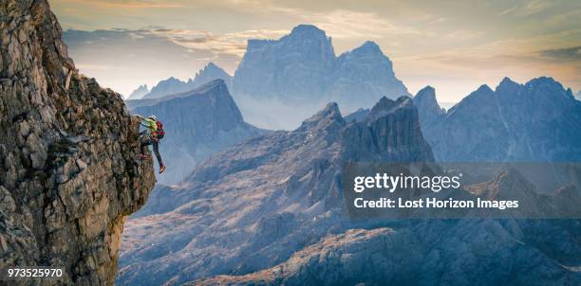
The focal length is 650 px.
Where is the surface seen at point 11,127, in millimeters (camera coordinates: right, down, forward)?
(-17713, -996, 41219)

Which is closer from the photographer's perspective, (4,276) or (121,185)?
(4,276)

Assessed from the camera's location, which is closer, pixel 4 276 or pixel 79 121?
pixel 4 276

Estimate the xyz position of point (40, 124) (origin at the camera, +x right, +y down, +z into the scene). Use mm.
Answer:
(-16650, -1232, 43156)

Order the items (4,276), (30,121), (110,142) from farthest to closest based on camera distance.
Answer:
(110,142) → (30,121) → (4,276)

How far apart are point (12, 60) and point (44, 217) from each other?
10510 millimetres

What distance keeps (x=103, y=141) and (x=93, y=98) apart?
4.47 metres

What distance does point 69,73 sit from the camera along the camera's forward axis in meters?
50.1

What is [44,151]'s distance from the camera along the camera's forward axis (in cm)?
4284

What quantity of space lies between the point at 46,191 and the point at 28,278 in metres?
6.56

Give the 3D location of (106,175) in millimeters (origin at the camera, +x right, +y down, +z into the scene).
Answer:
(-14086, 2511, 49719)

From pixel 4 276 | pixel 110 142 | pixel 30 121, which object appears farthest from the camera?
pixel 110 142

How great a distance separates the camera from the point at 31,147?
138 ft

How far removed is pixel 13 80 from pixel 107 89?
47.7ft

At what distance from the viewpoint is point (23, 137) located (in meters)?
41.6

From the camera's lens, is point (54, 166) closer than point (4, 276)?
No

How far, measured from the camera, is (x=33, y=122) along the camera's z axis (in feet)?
139

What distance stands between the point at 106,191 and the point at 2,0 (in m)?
15.4

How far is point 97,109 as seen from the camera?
51875 mm

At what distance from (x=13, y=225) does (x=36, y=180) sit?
4.38 metres

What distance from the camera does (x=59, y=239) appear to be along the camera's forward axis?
141ft

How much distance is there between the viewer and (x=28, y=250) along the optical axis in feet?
127

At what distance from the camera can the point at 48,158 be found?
43.0 meters
